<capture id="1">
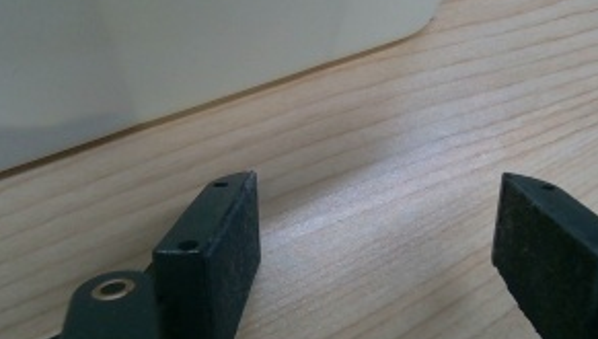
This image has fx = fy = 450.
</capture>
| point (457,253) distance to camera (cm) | 11.5 |
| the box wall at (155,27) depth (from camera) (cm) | 9.6 |
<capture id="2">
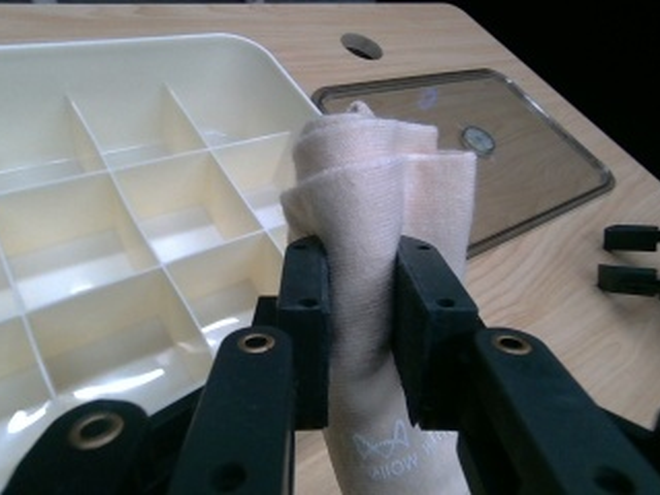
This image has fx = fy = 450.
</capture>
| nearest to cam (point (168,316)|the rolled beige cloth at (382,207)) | rolled beige cloth at (382,207) |
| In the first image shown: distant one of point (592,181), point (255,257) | point (592,181) |
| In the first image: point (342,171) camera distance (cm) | 12.5 |
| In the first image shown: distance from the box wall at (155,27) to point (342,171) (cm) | 5.9 |
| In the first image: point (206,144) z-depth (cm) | 12.5 |
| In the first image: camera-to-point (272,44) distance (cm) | 11.9 |
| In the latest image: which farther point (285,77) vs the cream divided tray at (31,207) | point (285,77) |
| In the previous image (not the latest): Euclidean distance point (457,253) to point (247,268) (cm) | 6.0 |
